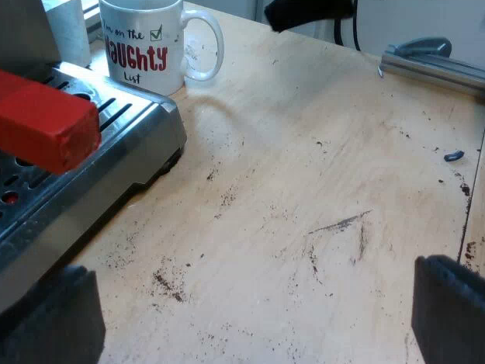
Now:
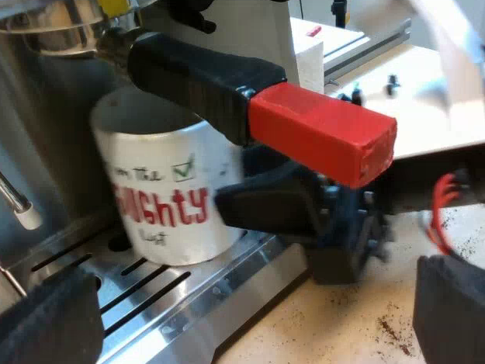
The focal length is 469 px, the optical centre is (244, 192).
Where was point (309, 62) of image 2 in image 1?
[67, 19]
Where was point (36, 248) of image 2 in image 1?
out of view
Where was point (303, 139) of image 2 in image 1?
[0, 129]
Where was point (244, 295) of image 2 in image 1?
[5, 280]
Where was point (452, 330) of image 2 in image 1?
on the gripper
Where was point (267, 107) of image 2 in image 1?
out of view
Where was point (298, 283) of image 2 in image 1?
[73, 255]
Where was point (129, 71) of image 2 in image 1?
out of view
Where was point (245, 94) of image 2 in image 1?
out of view
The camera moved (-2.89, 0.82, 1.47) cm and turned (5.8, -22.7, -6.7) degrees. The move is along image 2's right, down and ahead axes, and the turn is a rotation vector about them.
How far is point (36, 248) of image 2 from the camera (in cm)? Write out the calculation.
Match in image 1: out of view, so can't triangulate
Depth by eye ≈ 31.2 cm
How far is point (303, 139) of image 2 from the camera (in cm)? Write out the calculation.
Match in image 1: (0, 129)
Lens distortion: small
With the camera's turn undone = (0, 129) rotated by (-5.8, 22.7, 6.7) degrees = (211, 167)
Parallax in x = 211 − 303 = -92 px
Pixels from centre = 211 − 244 = -33 px
Depth = (focal length × move right − pixels from centre × move ahead) ÷ parallax = (469 × (-2.89) − (-33) × 1.47) ÷ (-92) = (-1355.41 − (-48.51)) ÷ (-92) = -1306.9 ÷ (-92) = 14.2 cm
